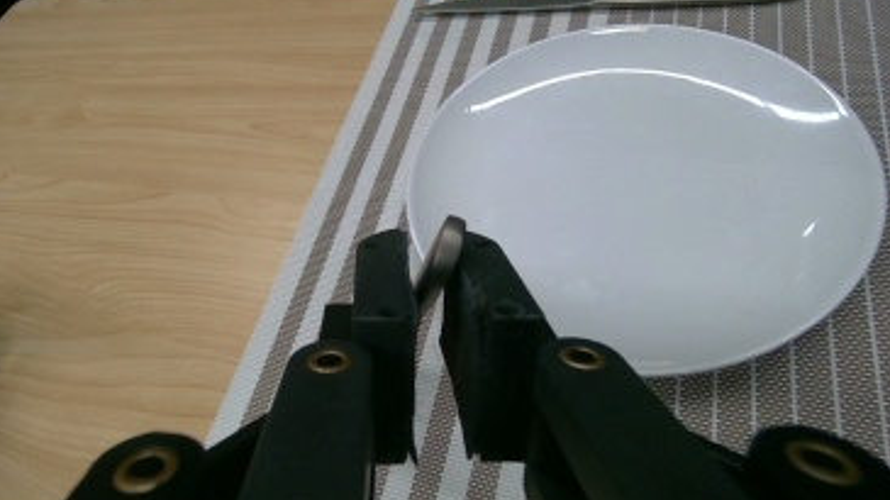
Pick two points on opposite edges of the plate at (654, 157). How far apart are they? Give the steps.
Physical size ~ 19.7 cm
Edges: (477, 78), (842, 299)
Size in the image = sqrt((842 - 477)**2 + (299 - 78)**2) = 427 px
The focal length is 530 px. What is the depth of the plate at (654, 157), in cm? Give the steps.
Depth = focal length * physical size / size in the image = 530 * 19.7 / 427 = 24.5 cm
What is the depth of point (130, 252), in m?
0.342
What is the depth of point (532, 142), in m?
0.288
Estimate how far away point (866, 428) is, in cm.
18.9
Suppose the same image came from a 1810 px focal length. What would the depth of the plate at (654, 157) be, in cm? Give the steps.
Depth = focal length * physical size / size in the image = 1810 * 19.7 / 427 = 83.5 cm
